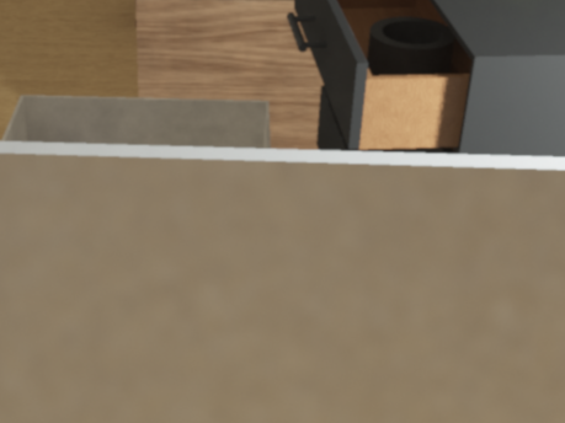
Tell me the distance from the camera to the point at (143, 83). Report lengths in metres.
2.8 m
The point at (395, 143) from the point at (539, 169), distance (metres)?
0.3 m
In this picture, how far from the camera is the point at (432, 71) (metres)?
1.3 m
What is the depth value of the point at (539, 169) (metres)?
0.8 m
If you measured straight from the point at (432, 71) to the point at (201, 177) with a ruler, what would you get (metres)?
0.5 m
